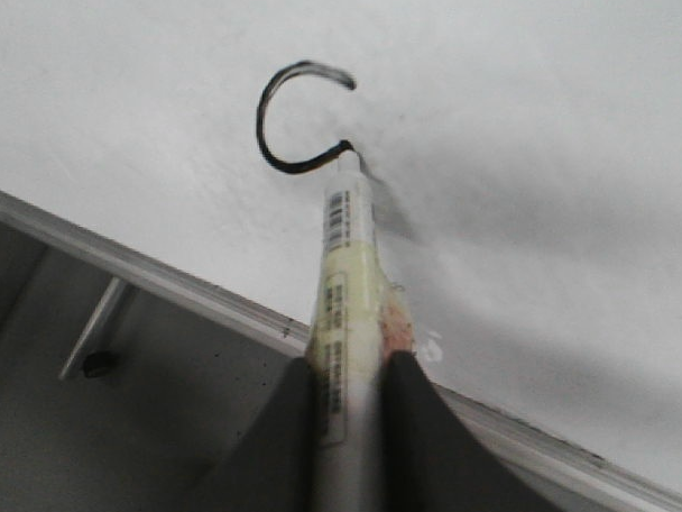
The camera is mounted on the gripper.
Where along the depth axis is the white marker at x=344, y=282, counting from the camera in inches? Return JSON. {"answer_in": 4.7}
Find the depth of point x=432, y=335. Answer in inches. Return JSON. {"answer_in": 8.3}
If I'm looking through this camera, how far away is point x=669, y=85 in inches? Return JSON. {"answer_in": 5.2}
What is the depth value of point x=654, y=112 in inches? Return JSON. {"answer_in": 5.4}
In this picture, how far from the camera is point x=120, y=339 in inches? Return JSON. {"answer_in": 48.2}
